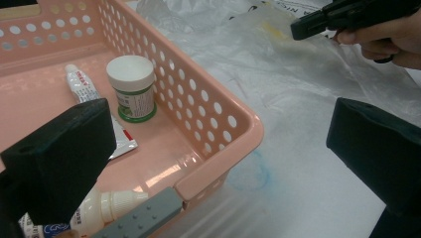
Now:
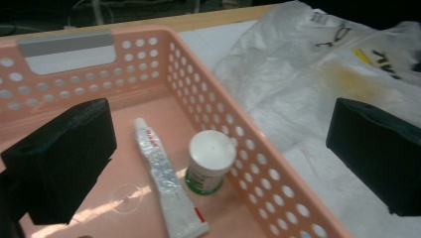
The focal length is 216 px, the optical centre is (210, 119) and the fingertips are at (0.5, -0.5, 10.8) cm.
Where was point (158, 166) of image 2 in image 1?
[86, 98]
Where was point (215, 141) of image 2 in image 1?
[133, 61]
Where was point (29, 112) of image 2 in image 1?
out of view
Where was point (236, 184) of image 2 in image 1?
[166, 109]
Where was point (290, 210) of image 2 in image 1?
[207, 111]
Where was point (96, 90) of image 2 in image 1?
[27, 47]
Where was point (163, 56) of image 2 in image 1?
[93, 8]
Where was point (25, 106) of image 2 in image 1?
out of view
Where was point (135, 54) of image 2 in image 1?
[62, 5]
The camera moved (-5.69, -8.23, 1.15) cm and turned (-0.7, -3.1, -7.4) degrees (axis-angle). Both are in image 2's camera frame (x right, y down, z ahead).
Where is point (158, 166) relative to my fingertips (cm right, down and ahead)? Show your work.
Same point in image 1: (86, 98)
Lens distortion: small
Without the rotation = (86, 98) rotated by (0.7, 3.1, 7.4) degrees = (105, 81)
Disparity in y = 81 − 166 = -85 px
Pixels from centre = 81 − 119 = -38 px
Depth = (focal length × move down − pixels from centre × move ahead) / disparity = (216 × (-8.23) − (-38) × 1.15) / (-85) = (-1777.68 − (-43.7)) / (-85) = -1733.98 / (-85) = 20.4 cm
Right of the camera = (x − centre x) × depth / focal length = (158 − 210) × 20.4 / 216 = -4.9 cm
Down from the camera = (y − centre y) × depth / focal length = (166 − 119) × 20.4 / 216 = 4.4 cm
Offset = (right, down, depth) − fingertips = (-4.9, 4.4, 20.4) − (0.5, -0.5, 10.8) = (-5.4, 4.9, 9.6) cm
If I closed now, would that point be between the fingertips? no
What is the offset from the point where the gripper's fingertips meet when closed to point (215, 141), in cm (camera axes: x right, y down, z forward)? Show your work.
Same point in image 1: (133, 61)
Lens distortion: small
Without the rotation = (133, 61) rotated by (0.7, 3.1, 7.4) degrees = (154, 51)
Disparity in y = 51 − 141 = -90 px
Pixels from centre = 51 − 119 = -68 px
Depth = (focal length × move down − pixels from centre × move ahead) / disparity = (216 × (-8.23) − (-68) × 1.15) / (-90) = (-1777.68 − (-78.2)) / (-90) = -1699.48 / (-90) = 18.9 cm
Right of the camera = (x − centre x) × depth / focal length = (215 − 210) × 18.9 / 216 = 0.4 cm
Down from the camera = (y − centre y) × depth / focal length = (141 − 119) × 18.9 / 216 = 1.9 cm
Offset = (right, down, depth) − fingertips = (0.4, 1.9, 18.9) − (0.5, -0.5, 10.8) = (-0.1, 2.4, 8.1) cm
If I closed now, would that point be between the fingertips? no
